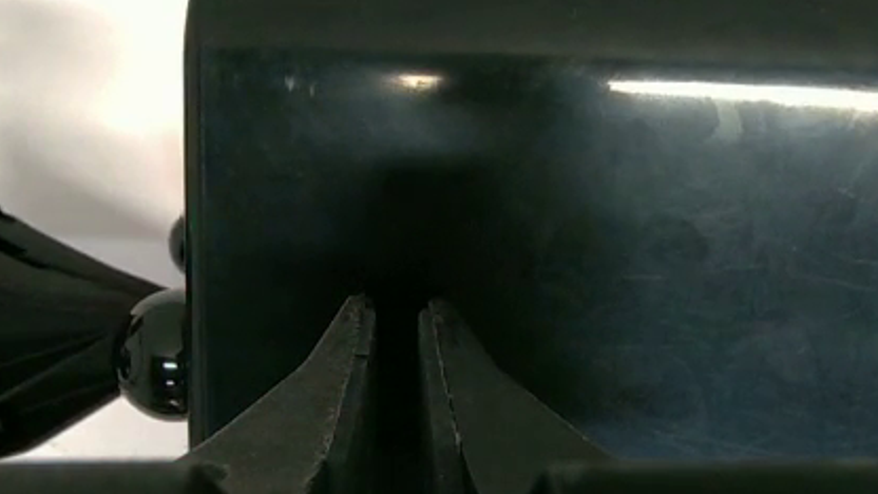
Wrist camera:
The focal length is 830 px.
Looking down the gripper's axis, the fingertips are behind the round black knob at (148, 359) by 12 mm.
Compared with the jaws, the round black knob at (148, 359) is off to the left.
